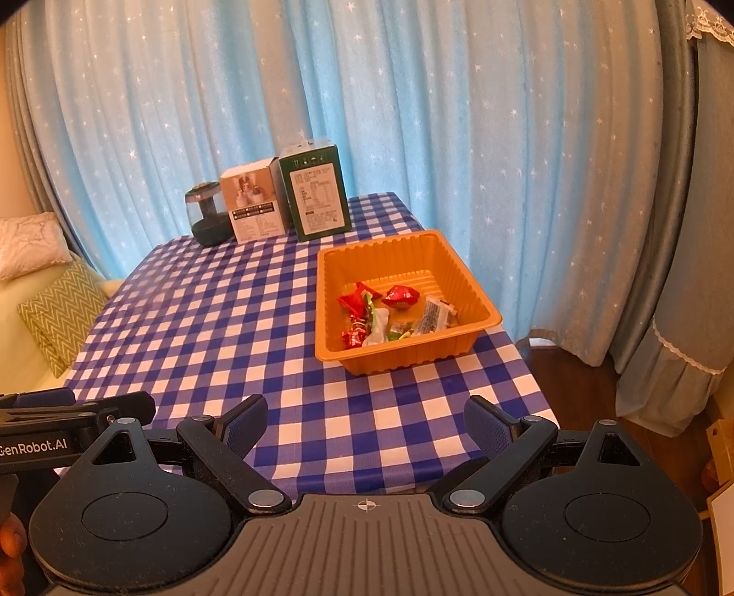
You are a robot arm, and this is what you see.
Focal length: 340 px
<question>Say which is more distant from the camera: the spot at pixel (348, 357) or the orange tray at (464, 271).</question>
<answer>The orange tray at (464, 271).</answer>
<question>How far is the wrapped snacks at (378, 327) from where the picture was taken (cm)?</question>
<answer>45.9 cm.</answer>
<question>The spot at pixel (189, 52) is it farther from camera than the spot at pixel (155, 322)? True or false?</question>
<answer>True.</answer>
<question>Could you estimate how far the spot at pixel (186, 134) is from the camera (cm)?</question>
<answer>94.0 cm.</answer>
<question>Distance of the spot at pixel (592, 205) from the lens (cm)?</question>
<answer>95.0 cm.</answer>
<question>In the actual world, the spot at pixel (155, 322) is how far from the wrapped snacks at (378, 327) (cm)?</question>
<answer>46.5 cm.</answer>
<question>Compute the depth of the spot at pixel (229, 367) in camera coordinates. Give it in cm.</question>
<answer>47.5 cm.</answer>
